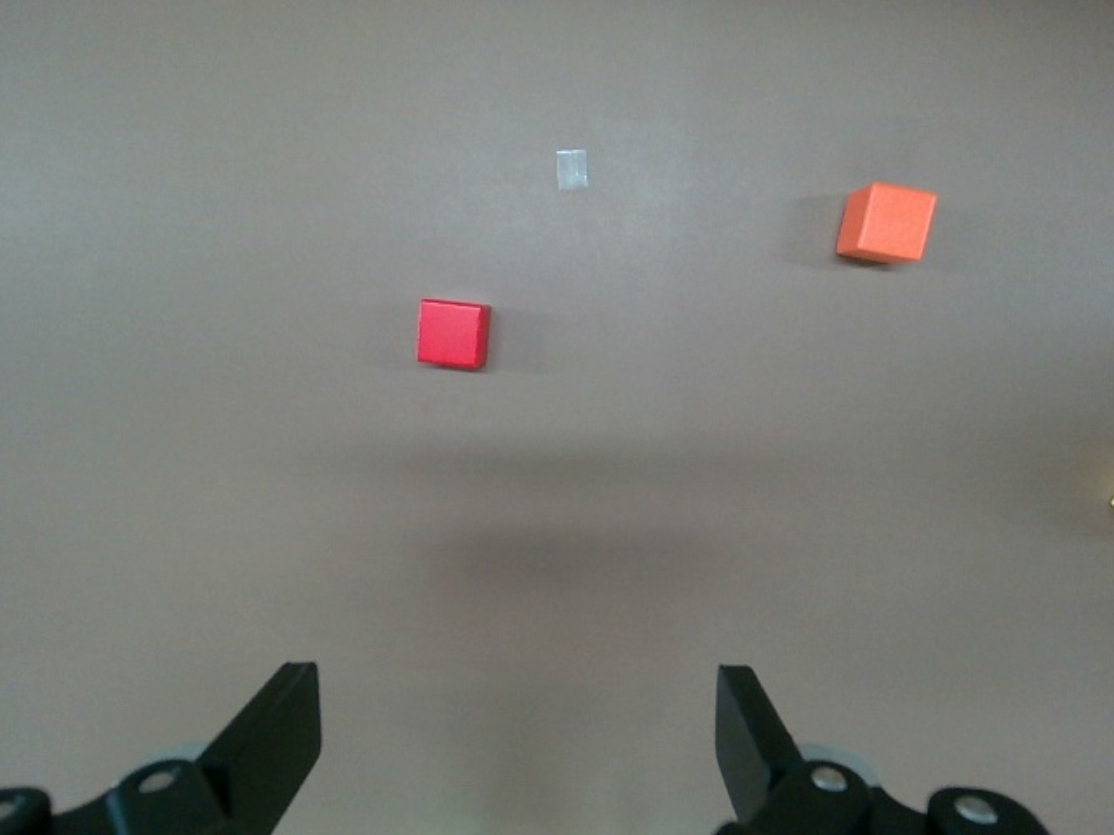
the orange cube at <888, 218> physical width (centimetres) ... 6.1
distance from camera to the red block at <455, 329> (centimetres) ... 51.8
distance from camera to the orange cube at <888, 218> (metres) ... 0.493
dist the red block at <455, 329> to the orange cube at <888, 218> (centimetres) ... 33.3
